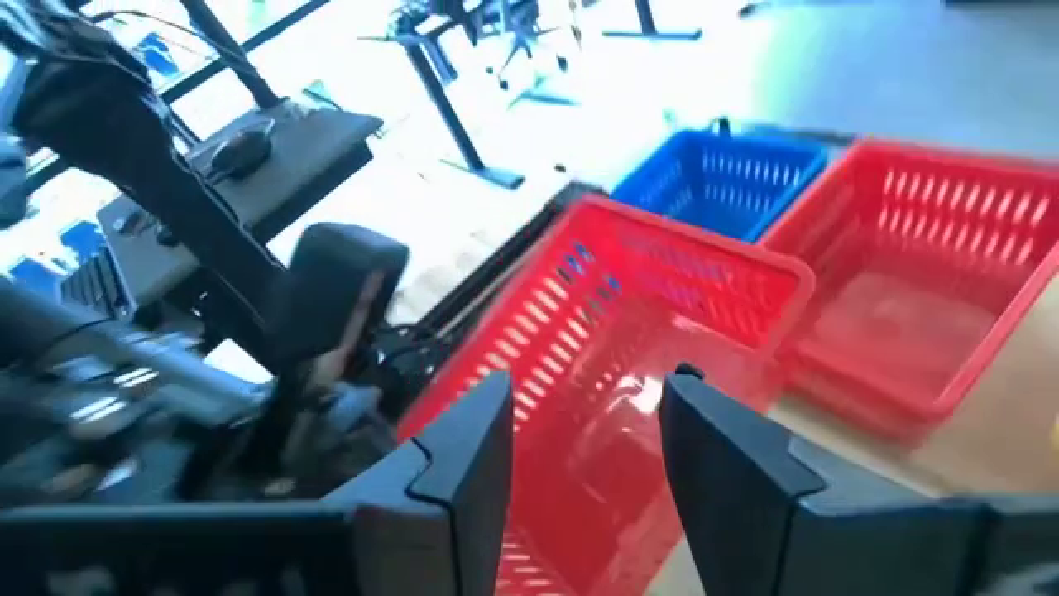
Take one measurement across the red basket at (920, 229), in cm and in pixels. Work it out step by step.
Real size ≈ 16.1 cm
Edges: (807, 396), (979, 158)
Size in the image = √((979 - 807)² + (396 - 158)²) = 294 px
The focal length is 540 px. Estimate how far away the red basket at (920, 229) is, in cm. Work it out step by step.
Depth = focal length · real size / size in the image = 540 · 16.1 / 294 = 29.6 cm
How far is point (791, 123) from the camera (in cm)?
210.7
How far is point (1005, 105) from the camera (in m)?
1.749
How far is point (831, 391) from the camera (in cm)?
27.7
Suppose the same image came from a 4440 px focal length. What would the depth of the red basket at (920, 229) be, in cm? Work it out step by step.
Depth = focal length · real size / size in the image = 4440 · 16.1 / 294 = 243.1 cm
